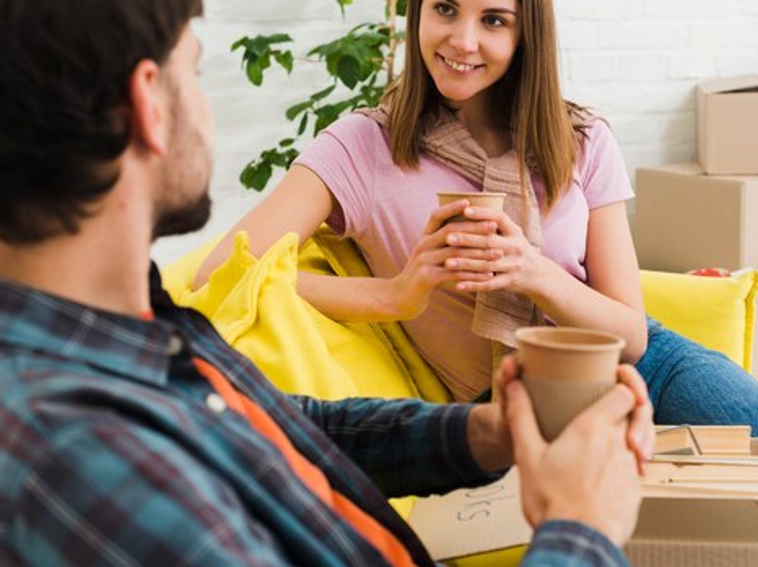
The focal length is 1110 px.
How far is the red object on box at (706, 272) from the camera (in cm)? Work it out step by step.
Opposite edges: (689, 271), (730, 273)
Real size ≈ 10.1 cm
Size in pixels = √((730 − 689)² + (273 − 271)²) = 41 px
Depth = focal length × real size ÷ size in pixels = 1110 × 10.1 ÷ 41 = 273.4 cm
